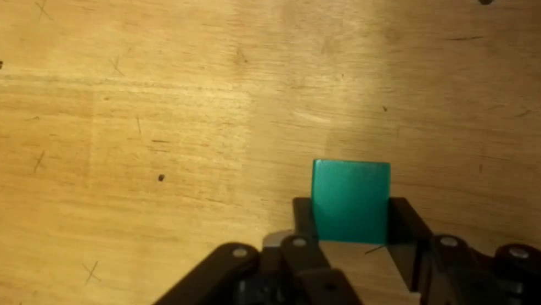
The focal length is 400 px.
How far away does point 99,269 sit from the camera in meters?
0.277

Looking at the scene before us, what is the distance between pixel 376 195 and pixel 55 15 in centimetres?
25.1

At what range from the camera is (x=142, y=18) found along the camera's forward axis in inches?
10.70

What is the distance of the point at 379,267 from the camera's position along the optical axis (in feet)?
0.795

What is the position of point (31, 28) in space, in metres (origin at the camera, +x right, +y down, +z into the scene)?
(-0.166, -0.085, 0.287)

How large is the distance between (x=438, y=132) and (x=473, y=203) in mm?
47

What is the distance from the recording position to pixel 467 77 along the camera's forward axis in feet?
0.768

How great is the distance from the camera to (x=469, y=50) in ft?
0.768

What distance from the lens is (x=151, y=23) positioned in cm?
27.1

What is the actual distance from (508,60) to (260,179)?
161mm

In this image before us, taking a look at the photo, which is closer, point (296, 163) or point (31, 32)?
point (296, 163)

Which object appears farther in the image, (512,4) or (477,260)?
(512,4)

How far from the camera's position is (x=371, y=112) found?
244mm

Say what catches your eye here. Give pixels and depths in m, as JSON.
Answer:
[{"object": "block", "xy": [351, 191], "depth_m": 0.166}]

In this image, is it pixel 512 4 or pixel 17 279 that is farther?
pixel 17 279

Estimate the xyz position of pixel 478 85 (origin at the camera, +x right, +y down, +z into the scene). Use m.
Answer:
(0.121, -0.039, 0.233)

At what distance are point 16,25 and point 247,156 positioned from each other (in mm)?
188

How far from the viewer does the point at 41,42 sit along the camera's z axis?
0.285 meters
